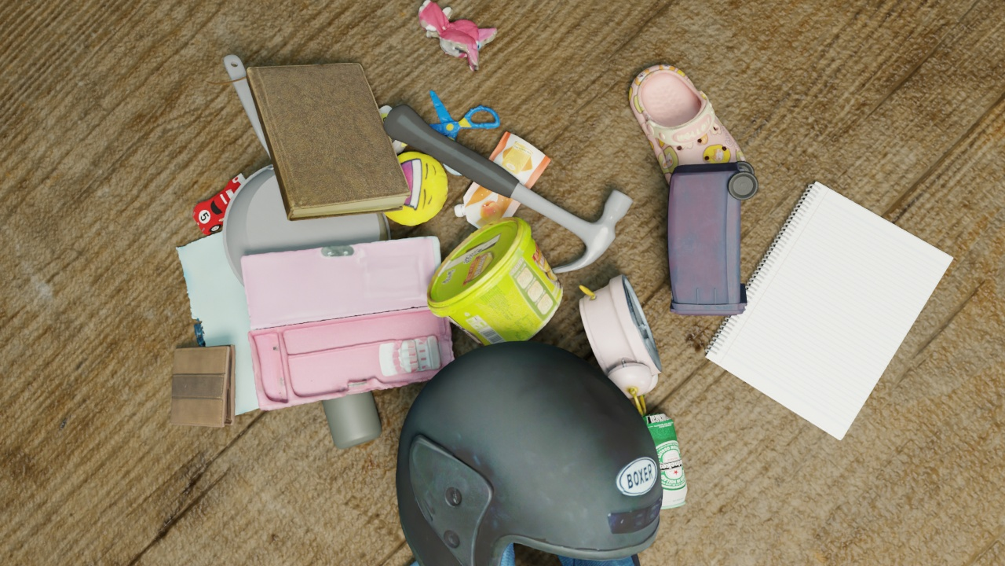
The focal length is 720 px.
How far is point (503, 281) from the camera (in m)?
0.771
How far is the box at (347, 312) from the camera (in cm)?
83.7
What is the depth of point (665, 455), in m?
0.787
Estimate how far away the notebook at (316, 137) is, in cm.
86.2
